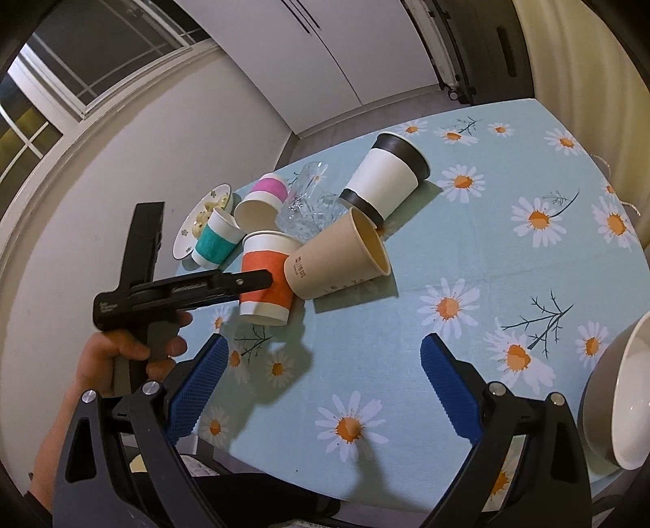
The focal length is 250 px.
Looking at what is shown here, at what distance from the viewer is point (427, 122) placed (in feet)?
1.042

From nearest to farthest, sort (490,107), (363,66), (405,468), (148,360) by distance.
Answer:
(405,468) → (148,360) → (490,107) → (363,66)

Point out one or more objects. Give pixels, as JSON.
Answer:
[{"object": "grey bowl", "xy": [621, 406]}]

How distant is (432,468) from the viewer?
12.9 cm

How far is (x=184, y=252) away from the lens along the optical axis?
0.510 metres

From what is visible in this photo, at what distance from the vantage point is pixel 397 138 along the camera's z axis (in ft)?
0.728

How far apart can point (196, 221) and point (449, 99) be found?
4.396 feet

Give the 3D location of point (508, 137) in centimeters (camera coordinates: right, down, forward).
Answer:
(24.7, -17.5, 22.5)

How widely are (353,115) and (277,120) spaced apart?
0.491 meters

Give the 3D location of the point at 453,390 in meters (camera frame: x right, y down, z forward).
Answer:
(0.050, 0.045, 0.076)

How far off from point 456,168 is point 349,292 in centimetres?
19.7

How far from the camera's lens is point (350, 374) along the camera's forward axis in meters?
0.207

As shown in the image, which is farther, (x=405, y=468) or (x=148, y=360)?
(x=148, y=360)

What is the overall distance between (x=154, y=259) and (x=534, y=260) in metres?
0.335

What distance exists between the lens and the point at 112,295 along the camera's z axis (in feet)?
0.476

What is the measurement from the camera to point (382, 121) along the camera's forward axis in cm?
116.6

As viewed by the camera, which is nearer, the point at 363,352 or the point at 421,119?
the point at 363,352

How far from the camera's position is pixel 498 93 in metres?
0.612
